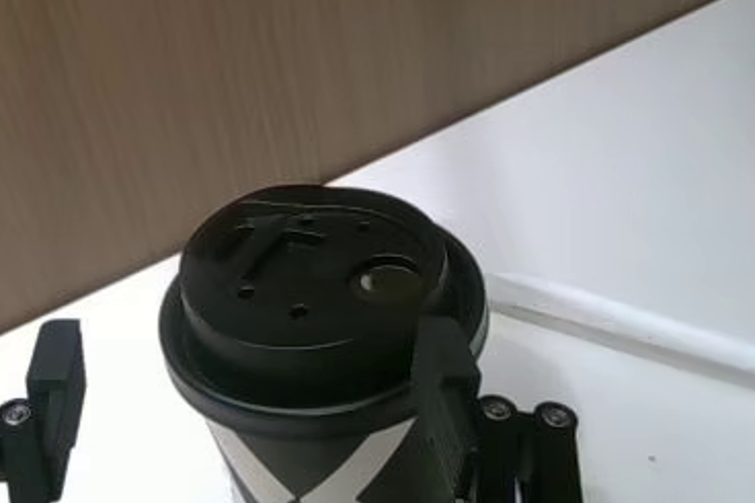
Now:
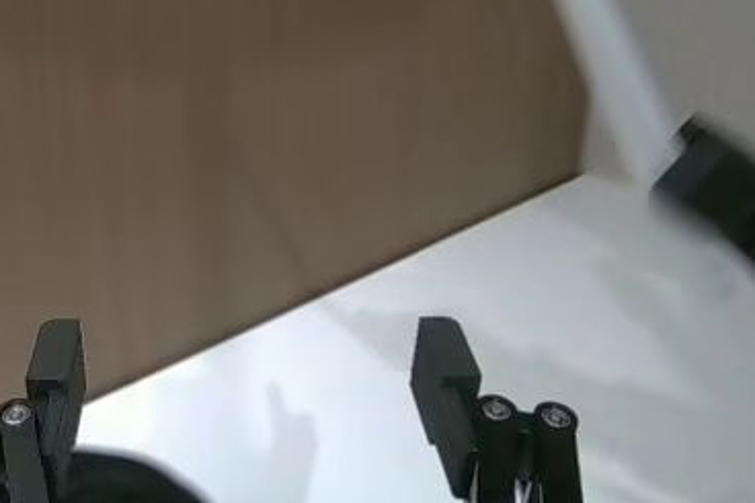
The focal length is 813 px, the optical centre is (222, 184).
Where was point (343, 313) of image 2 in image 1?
[599, 84]
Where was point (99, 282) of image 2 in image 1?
[317, 56]
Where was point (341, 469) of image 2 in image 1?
[604, 241]
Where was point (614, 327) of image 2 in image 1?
out of view
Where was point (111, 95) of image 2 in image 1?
out of view
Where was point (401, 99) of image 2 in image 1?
out of view
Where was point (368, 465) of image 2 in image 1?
[637, 236]
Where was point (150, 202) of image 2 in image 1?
out of view
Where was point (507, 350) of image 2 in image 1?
out of view
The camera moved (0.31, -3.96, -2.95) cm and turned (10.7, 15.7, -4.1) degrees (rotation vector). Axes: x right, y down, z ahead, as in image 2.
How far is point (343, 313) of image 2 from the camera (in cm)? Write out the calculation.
Same point in image 1: (599, 84)
Lens distortion: small
With the camera's turn undone = (599, 84) rotated by (-10.7, -15.7, 4.1) degrees = (353, 256)
Parallax in y = 256 − 313 = -57 px
Pixels from centre = 256 − 184 = 72 px
Depth = (focal length × move down − pixels from centre × move ahead) / parallax = (813 × (-3.96) − 72 × (-2.95)) / (-57) = (-3219.48 − (-212.4)) / (-57) = -3007.08 / (-57) = 52.8 cm
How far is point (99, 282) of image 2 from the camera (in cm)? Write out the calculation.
Same point in image 1: (317, 56)
Lens distortion: small
With the camera's turn undone = (317, 56) rotated by (-10.7, -15.7, 4.1) degrees = (96, 208)
Parallax in y = 208 − 282 = -74 px
Pixels from centre = 208 − 184 = 24 px
Depth = (focal length × move down − pixels from centre × move ahead) / parallax = (813 × (-3.96) − 24 × (-2.95)) / (-74) = (-3219.48 − (-70.8)) / (-74) = -3148.68 / (-74) = 42.5 cm
